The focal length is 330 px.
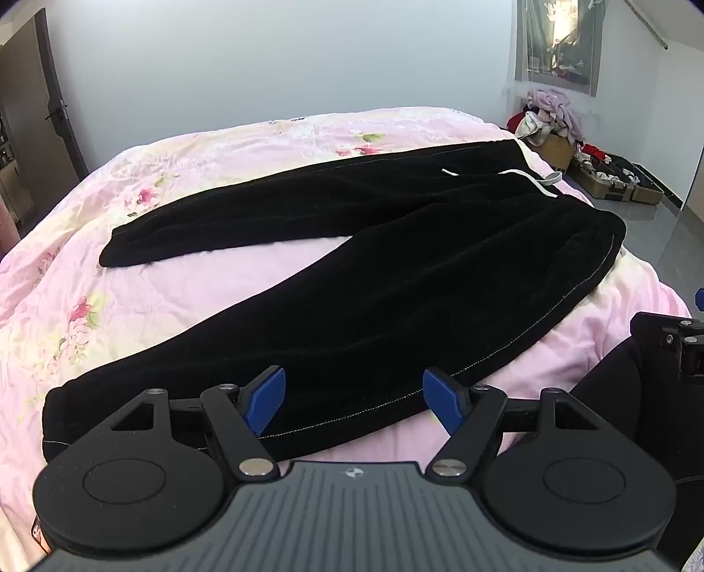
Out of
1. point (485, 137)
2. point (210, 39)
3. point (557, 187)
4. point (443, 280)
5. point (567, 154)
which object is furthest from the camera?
point (567, 154)

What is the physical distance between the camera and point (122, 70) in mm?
1487

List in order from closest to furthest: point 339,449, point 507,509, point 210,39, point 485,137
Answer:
point 507,509 < point 339,449 < point 485,137 < point 210,39

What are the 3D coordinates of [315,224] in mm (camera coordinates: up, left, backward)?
(109, 58, -517)

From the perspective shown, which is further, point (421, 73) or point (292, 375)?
point (421, 73)

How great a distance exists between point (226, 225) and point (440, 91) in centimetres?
196.9

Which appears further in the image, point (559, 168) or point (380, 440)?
point (559, 168)

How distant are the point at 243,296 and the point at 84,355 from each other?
0.279 metres

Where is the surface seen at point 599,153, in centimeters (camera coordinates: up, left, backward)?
(109.5, -195.6, -188.6)

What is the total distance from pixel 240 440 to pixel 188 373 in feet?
0.837

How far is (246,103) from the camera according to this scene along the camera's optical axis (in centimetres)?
182.2

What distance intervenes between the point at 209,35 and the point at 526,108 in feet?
7.258

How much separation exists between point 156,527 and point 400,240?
0.392m

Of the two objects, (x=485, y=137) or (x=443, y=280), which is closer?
(x=443, y=280)

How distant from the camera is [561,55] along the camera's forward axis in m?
1.587

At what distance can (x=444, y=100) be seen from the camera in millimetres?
1896

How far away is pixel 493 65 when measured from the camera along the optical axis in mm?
1701

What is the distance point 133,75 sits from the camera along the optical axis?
153.5 centimetres

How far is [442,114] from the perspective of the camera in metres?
0.913

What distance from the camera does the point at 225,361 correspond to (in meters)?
0.305

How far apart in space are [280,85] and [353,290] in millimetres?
1977

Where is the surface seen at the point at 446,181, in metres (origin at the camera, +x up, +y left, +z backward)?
(0.199, -0.170, -0.553)

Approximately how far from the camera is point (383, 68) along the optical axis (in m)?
1.734
